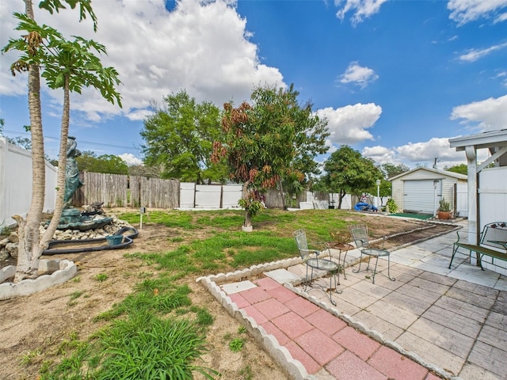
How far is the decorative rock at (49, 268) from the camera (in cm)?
310.7
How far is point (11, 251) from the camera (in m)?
3.518
